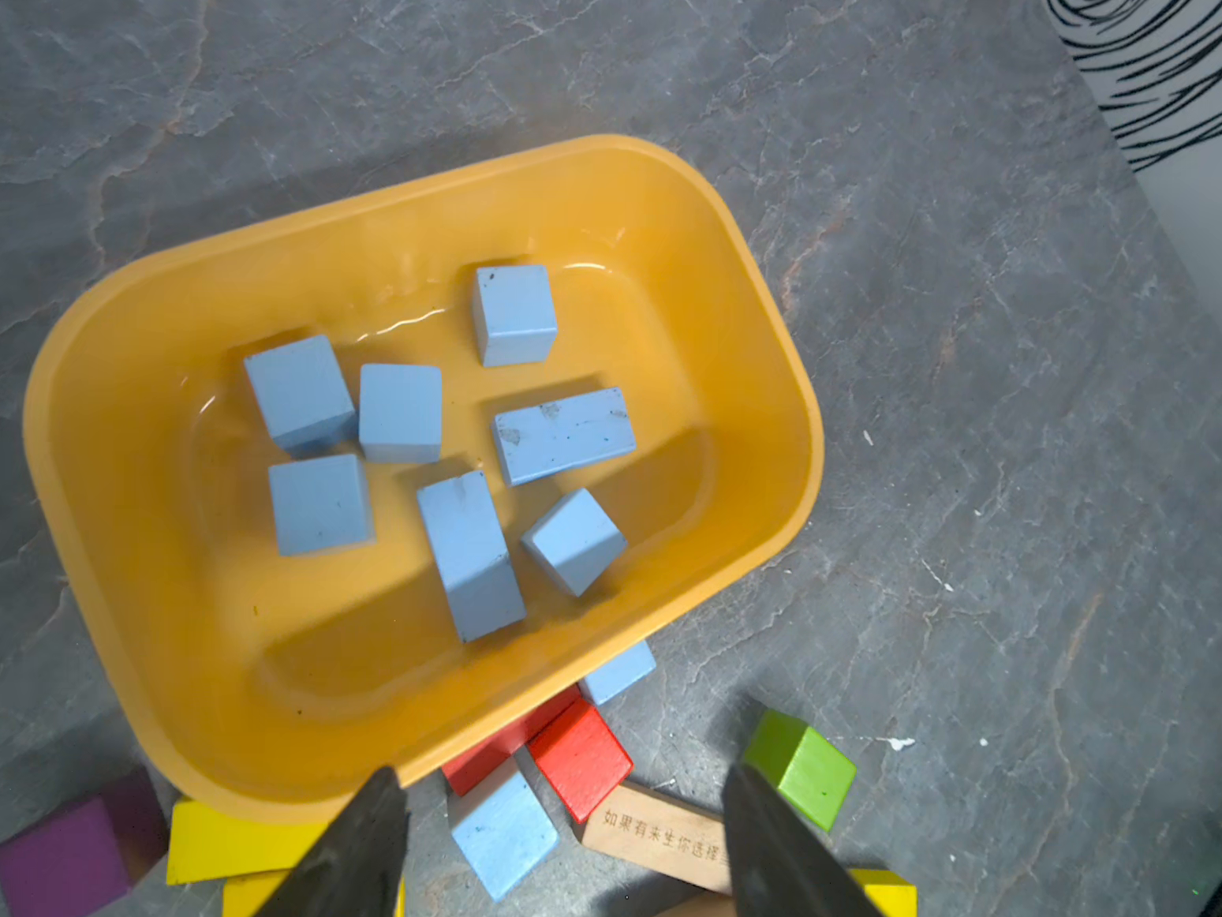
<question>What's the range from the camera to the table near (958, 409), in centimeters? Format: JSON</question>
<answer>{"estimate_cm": 31.9}</answer>
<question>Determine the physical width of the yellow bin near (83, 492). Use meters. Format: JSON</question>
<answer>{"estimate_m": 0.165}</answer>
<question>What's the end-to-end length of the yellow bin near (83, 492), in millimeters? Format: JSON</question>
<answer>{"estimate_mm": 246}</answer>
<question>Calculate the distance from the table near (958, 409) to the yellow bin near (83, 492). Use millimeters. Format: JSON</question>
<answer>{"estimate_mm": 413}</answer>
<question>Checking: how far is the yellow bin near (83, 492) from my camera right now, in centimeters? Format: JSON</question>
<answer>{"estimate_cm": 14.9}</answer>
